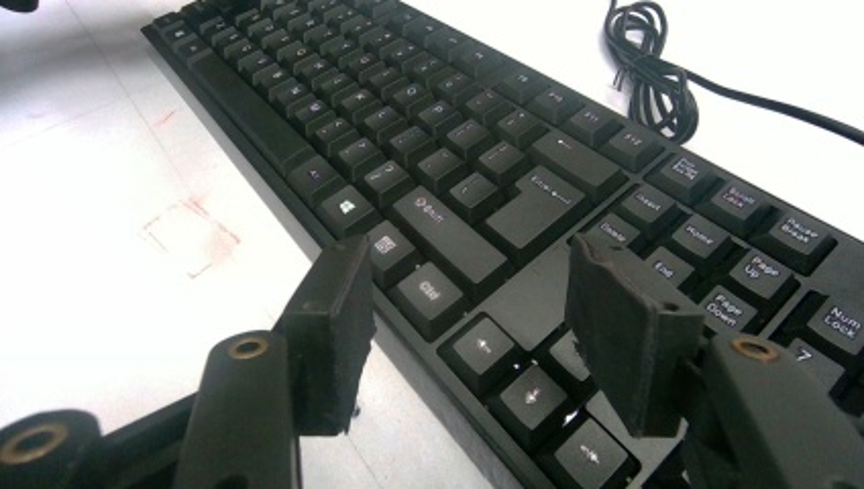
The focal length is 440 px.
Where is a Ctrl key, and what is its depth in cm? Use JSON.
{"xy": [426, 298], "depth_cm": 13.7}
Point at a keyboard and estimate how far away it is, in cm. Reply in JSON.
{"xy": [418, 145], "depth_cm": 17.7}
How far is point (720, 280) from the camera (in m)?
0.133
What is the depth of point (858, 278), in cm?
13.0
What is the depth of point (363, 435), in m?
0.134
